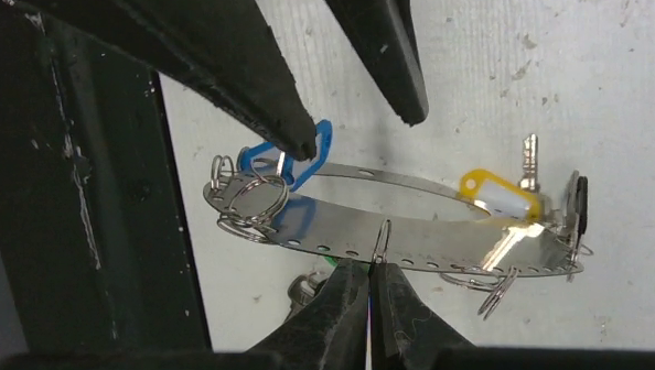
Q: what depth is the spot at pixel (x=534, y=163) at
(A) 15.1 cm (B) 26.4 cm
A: B
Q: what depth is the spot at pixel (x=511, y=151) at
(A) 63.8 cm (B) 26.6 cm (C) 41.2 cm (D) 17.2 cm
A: B
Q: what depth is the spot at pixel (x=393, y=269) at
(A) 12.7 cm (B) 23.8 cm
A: A
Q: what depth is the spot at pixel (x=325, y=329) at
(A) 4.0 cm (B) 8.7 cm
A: B
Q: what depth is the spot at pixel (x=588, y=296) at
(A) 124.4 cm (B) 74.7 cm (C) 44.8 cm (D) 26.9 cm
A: D
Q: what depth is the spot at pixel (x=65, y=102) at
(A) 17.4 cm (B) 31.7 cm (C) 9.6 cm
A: B
